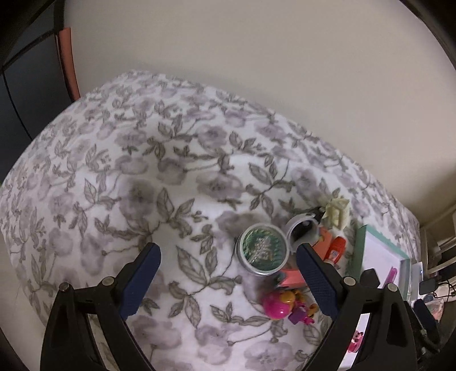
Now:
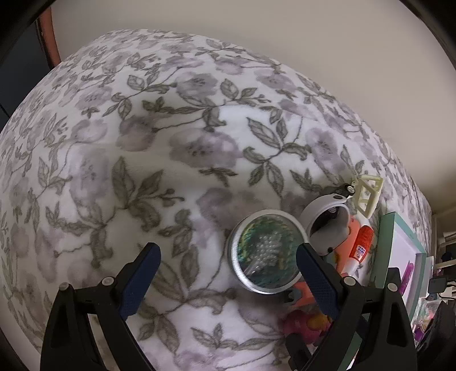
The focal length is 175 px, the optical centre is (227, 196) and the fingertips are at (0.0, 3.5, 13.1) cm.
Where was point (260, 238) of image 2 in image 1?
[257, 240]
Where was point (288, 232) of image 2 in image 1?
[275, 237]
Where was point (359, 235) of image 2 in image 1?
[332, 243]
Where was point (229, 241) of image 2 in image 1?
[238, 242]
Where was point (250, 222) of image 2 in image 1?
[249, 230]
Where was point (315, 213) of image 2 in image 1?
[292, 225]
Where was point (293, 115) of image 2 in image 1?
[282, 158]
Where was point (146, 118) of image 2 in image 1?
[177, 160]
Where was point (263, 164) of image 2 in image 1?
[259, 196]
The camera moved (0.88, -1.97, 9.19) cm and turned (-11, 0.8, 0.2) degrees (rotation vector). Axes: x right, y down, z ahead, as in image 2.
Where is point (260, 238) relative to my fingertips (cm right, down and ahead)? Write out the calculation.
Match in image 1: (257, 240)
Lens distortion: small
Without the rotation = (257, 240) rotated by (11, -0.8, -0.2) degrees = (254, 205)
Disparity in y = 205 - 238 = -33 px
Pixels from centre = 205 - 196 = 9 px
Depth = (focal length · move down - pixels from centre · move ahead) / disparity = (175 · (-1.97) - 9 · 9.19) / (-33) = (-344.75 - 82.71) / (-33) = -427.46 / (-33) = 13.0 cm
Right of the camera ≈ 2.6 cm
Down from the camera ≈ 3.2 cm
Offset = (right, down, depth) - fingertips = (2.6, 3.2, 13.0) - (0.0, 3.5, 13.1) = (2.6, -0.3, -0.1) cm
Is that point where the fingertips would close? maybe
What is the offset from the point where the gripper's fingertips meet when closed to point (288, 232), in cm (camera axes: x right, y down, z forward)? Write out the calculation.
Match in image 1: (275, 237)
Lens distortion: small
Without the rotation = (275, 237) rotated by (11, -0.8, -0.2) degrees = (271, 202)
Disparity in y = 202 - 232 = -30 px
Pixels from centre = 202 - 196 = 6 px
Depth = (focal length · move down - pixels from centre · move ahead) / disparity = (175 · (-1.97) - 6 · 9.19) / (-30) = (-344.75 - 55.14) / (-30) = -399.89 / (-30) = 13.3 cm
Right of the camera ≈ 4.9 cm
Down from the camera ≈ 2.9 cm
Offset = (right, down, depth) - fingertips = (4.9, 2.9, 13.3) - (0.0, 3.5, 13.1) = (4.9, -0.6, 0.2) cm
Is that point where the fingertips would close? maybe
